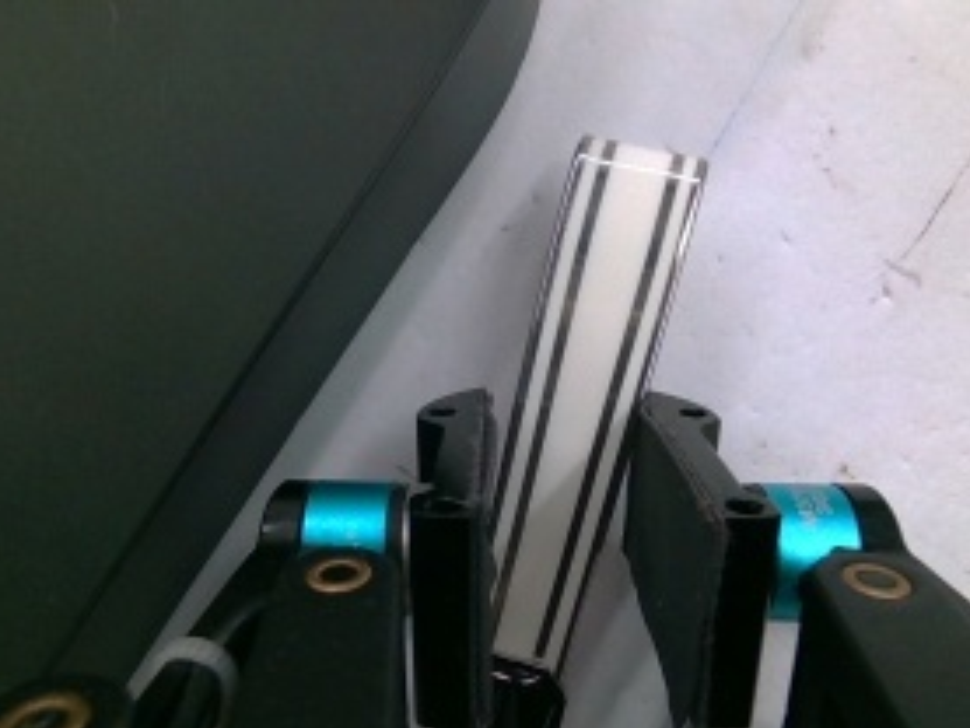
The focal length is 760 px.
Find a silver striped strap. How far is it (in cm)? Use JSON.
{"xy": [628, 208], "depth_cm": 10.5}
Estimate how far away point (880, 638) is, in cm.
6.0
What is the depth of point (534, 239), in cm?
11.9
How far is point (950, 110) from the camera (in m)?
0.121
